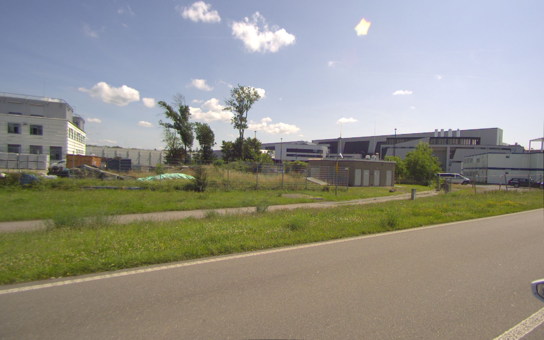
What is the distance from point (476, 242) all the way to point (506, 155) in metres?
58.5

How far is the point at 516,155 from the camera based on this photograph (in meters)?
50.1

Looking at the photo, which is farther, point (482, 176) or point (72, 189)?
point (482, 176)

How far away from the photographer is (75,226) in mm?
9139

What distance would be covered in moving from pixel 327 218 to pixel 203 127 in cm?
7112

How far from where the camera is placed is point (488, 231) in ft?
24.1

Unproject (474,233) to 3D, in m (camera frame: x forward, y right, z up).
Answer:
(7.00, 5.02, -1.49)

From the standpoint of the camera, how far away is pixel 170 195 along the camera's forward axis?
1720cm

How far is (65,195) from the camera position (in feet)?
49.7

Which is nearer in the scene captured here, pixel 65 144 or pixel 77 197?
pixel 77 197

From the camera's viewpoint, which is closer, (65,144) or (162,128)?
(65,144)

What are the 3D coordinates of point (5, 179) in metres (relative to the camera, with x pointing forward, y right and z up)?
(15.73, -15.14, -0.41)

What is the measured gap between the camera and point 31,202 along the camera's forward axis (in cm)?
1319

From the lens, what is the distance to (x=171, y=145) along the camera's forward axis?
78379 mm

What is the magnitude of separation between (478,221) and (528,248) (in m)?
3.12

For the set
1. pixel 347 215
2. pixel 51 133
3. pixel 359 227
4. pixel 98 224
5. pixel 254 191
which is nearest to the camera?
pixel 359 227

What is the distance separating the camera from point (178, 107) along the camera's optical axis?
7126cm

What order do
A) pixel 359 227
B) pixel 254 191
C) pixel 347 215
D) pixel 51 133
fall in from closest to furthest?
pixel 359 227 → pixel 347 215 → pixel 254 191 → pixel 51 133

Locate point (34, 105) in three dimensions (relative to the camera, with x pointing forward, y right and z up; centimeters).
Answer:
(5202, -4456, 1194)

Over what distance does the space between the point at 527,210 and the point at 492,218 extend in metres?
3.70

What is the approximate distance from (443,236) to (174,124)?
71.1 m

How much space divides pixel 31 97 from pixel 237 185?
173ft

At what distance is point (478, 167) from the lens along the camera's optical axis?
55543mm
